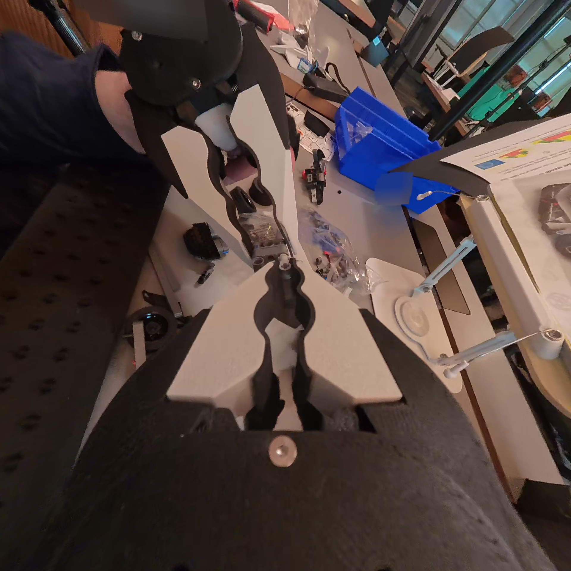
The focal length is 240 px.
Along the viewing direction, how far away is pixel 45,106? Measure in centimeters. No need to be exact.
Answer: The camera is separated from pixel 45,106 by 23 cm.
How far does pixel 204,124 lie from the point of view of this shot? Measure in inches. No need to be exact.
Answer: The distance between the lens and pixel 204,124 is 6 in.
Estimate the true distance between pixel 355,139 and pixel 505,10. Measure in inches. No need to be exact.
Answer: Pixel 505,10 lies at a distance from pixel 355,139 of about 298 in.
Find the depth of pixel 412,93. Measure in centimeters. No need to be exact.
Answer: The estimated depth of pixel 412,93 from the camera is 407 cm.
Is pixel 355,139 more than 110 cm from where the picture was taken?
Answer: no
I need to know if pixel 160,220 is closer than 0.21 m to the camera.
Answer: no
